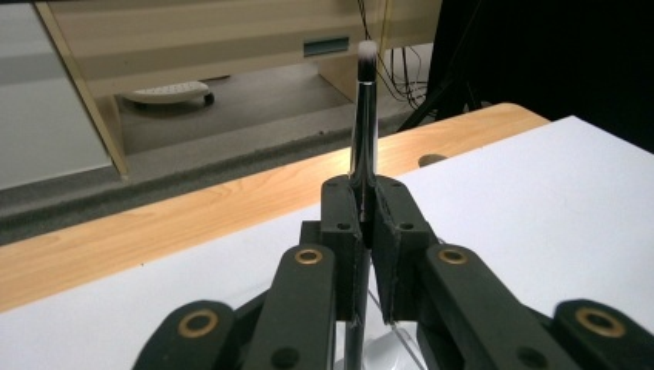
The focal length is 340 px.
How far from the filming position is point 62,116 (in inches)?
41.84

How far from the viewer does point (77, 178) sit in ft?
4.040

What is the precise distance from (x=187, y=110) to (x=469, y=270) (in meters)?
1.831

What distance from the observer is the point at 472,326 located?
0.051 meters

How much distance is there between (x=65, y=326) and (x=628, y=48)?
1.322 meters

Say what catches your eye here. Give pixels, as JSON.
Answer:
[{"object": "makeup brush", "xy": [364, 116]}]

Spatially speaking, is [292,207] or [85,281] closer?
[85,281]

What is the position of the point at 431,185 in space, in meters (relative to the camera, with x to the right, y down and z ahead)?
(0.115, 0.002, 0.367)

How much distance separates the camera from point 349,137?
1.557 meters

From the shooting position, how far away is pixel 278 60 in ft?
4.400

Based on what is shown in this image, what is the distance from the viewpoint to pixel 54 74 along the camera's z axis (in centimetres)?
99.5

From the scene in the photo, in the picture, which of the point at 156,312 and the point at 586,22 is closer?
the point at 156,312

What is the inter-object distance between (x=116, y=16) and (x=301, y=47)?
2.094 feet

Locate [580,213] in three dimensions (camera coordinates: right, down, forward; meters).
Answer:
(0.263, 0.030, 0.342)

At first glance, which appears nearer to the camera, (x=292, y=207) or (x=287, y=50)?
(x=292, y=207)

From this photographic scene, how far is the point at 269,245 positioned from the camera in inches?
11.65

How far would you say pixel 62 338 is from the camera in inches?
9.06

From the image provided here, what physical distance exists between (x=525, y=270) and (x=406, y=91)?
1.749 m
